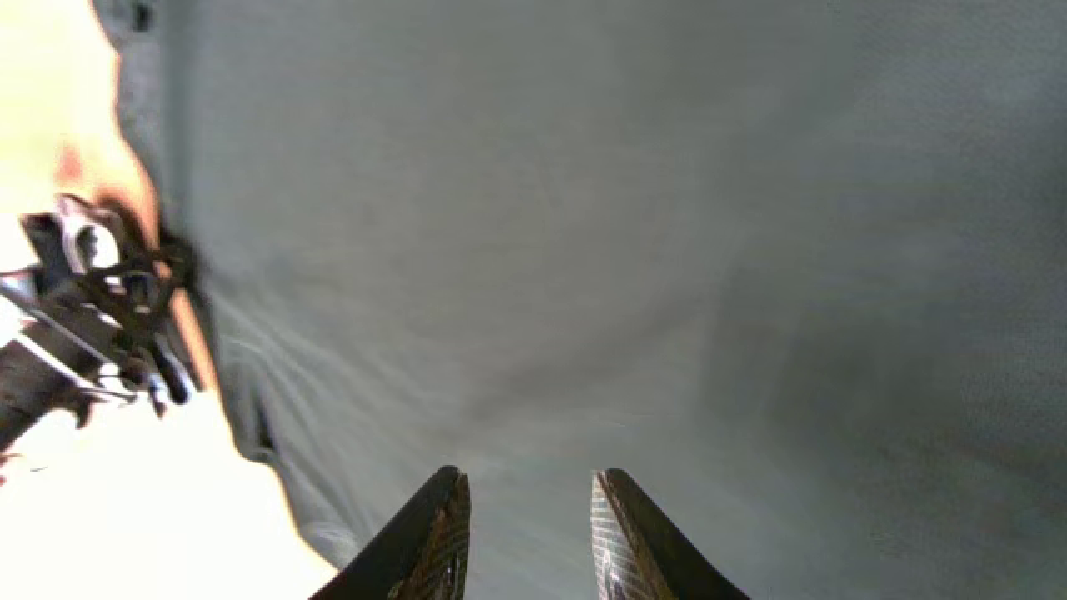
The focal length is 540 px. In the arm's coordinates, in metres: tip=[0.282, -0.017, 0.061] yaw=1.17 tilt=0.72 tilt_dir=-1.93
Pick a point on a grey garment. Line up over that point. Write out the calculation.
Grey garment: at (642, 235)
Spot straight below the gripper: (706, 340)
Offset right in the picture ≈ -0.022 m
Offset up in the picture ≈ 0.024 m
Picture right, in the arm's axes = (cos(yaw), sin(yaw)) = (cos(1.17), sin(1.17)) = (0.390, 0.921)
Picture up, in the arm's axes = (-sin(yaw), cos(yaw)) = (-0.921, 0.390)
Move = offset right × picture right + offset up × picture up = -0.022 × (0.390, 0.921) + 0.024 × (-0.921, 0.390) = (-0.031, -0.011) m
New position = tip + move = (0.282, -0.017) + (-0.031, -0.011) = (0.251, -0.028) m
Length of the move = √((-0.031)² + (-0.011)²) = 0.033 m
Lined up before the move (within 0.02 m)? 0.033 ≥ 0.02, so no
